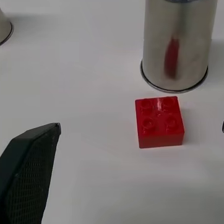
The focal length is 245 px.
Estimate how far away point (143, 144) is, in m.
0.175
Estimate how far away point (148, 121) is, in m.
0.172
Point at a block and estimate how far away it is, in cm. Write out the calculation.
Position in the image: (159, 122)
Edge pixels: (157, 97), (162, 146)
Size in the image = √((162 - 157)² + (146 - 97)²) = 49 px
Actual size ≈ 3.5 cm
Depth = focal length × actual size / size in the image = 245 × 3.5 / 49 = 17.5 cm
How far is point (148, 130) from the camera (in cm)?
16.7
